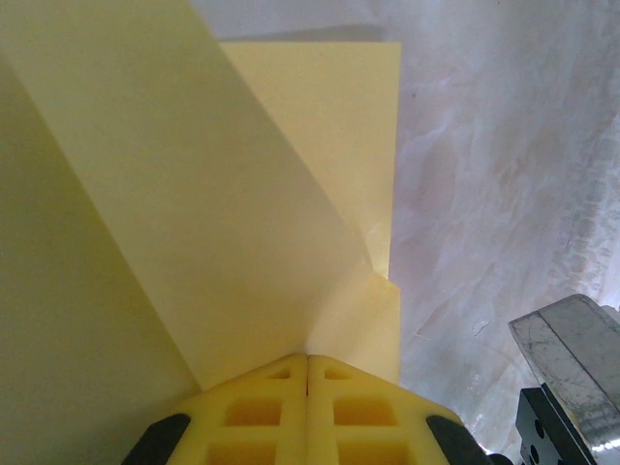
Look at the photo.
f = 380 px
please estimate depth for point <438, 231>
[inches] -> I'd estimate 4.8 in.
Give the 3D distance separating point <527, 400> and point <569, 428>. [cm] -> Roughly 1.7 cm.
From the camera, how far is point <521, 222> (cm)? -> Roughly 17.1 cm.
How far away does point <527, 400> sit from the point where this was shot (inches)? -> Its depth is about 6.0 in.
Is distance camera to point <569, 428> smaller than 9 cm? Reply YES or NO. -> NO
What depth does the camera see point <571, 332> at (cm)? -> About 10.0 cm.
